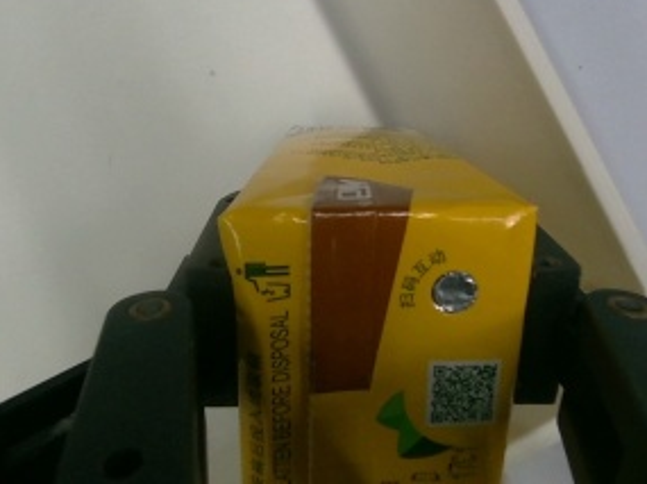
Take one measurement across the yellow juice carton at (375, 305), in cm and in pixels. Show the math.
Physical span ≈ 4.2 cm
Opposite edges: (237, 305), (523, 305)
Span in the image = 523 − 237 = 286 px
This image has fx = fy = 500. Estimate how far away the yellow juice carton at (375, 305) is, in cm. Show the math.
Distance from the camera = focal length × physical span / span in the image = 500 × 4.2 / 286 = 7.3 cm
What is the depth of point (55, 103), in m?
0.180
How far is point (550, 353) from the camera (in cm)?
7.9
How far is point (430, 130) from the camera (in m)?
0.177
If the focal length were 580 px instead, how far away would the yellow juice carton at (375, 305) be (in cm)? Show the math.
Distance from the camera = focal length × physical span / span in the image = 580 × 4.2 / 286 = 8.5 cm
